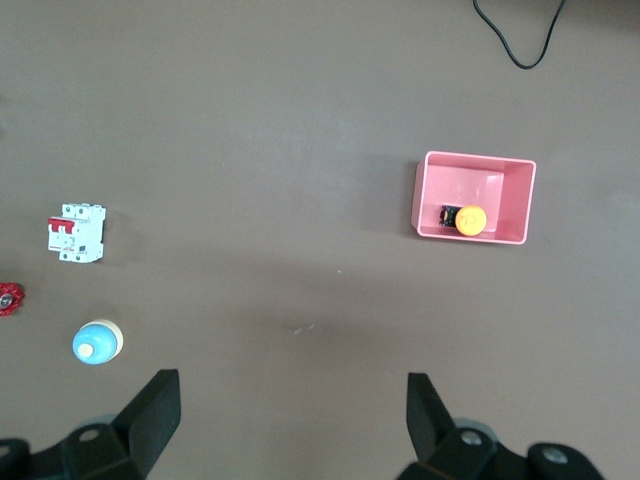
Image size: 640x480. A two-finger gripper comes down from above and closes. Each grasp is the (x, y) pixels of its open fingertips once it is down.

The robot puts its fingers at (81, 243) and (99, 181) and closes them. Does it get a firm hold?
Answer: No

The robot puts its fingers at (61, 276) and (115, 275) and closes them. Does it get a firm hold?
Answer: No

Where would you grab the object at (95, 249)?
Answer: [[66, 262], [87, 202]]

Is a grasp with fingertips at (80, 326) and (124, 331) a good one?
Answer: Yes

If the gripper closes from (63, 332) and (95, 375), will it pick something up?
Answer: No

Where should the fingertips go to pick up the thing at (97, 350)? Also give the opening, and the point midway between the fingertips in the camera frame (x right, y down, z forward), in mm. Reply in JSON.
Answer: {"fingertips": [[85, 317], [117, 361]], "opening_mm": 81, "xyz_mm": [-330, 146, 573]}

